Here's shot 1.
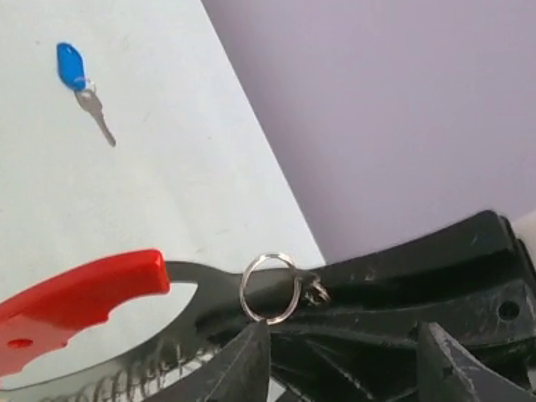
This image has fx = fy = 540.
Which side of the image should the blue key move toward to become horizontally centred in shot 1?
Right.

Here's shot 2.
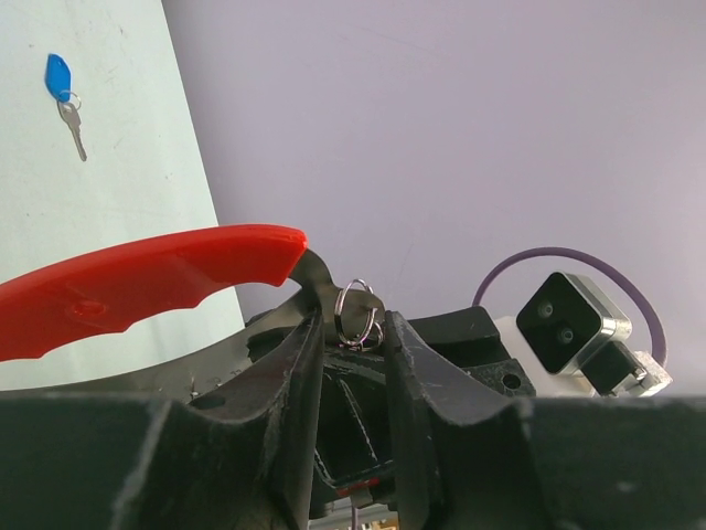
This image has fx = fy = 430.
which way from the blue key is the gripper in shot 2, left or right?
Right.

